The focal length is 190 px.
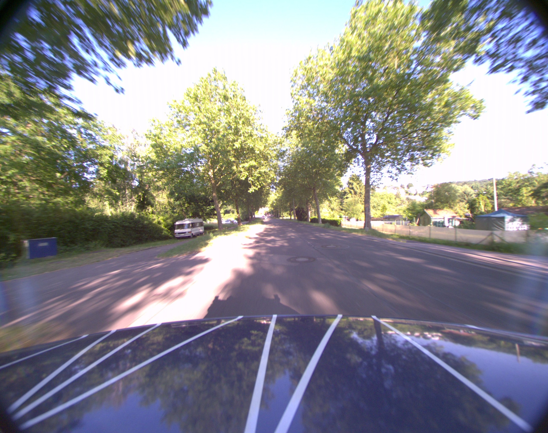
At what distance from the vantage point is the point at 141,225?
21668 mm

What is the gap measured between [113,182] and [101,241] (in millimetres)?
7462

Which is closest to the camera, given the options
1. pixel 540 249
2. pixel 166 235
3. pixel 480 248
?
pixel 540 249

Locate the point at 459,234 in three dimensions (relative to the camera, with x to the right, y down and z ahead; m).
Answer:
(14.30, 1.21, 14.95)

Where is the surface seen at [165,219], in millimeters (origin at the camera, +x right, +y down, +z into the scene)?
(-15991, 132, 28110)

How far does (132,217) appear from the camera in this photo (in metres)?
21.6

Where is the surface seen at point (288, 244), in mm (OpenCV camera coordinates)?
(798, 1511, 11335)

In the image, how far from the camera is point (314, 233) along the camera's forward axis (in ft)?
53.7

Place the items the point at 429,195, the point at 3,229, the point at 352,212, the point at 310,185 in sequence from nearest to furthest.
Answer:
the point at 3,229
the point at 310,185
the point at 429,195
the point at 352,212

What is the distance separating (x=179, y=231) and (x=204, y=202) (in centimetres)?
1151

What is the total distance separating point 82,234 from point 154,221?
9.05 m

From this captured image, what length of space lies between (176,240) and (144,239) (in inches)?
136

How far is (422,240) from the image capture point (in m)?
17.8

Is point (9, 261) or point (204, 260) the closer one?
point (204, 260)

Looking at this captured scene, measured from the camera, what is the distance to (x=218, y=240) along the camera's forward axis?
12186mm

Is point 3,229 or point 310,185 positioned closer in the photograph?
point 3,229

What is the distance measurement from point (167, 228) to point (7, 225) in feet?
54.0

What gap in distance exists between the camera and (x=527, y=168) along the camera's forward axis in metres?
35.0

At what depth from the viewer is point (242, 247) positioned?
11.0 meters

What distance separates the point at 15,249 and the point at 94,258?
11.3 feet

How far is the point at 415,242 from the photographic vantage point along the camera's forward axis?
681 inches

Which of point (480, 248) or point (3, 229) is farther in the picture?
point (480, 248)

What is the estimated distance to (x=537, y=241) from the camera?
12031 mm
